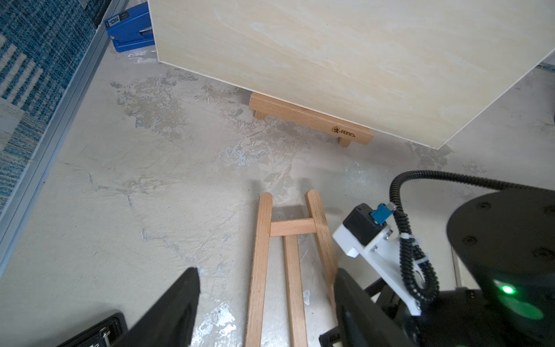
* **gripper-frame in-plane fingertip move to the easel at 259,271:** Left 1.2 cm and down 13.4 cm.
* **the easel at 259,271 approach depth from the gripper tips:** 10.4 cm.
